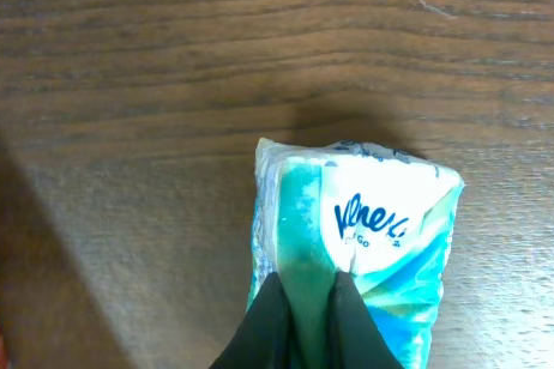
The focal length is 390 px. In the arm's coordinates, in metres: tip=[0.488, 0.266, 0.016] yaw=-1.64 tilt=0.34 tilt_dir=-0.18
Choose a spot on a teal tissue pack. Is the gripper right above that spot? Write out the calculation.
Teal tissue pack: pixel (389, 236)
Where the gripper would land: (306, 294)
Offset right in the picture ≈ 0.020 m
Offset up in the picture ≈ 0.015 m
Picture right, in the arm's axes = (cos(yaw), sin(yaw)) = (cos(-1.64), sin(-1.64)) = (-0.069, -0.998)
Picture up, in the arm's axes = (-sin(yaw), cos(yaw)) = (0.998, -0.069)
Move = offset right × picture right + offset up × picture up = 0.020 × (-0.069, -0.998) + 0.015 × (0.998, -0.069) = (0.014, -0.021) m
Target = tip + move = (0.488, 0.266) + (0.014, -0.021) = (0.502, 0.245) m
Distance to move = √(0.014² + (-0.021)²) = 0.025 m
Lined up (within 0.02 m)? 0.025 ≥ 0.02, so no
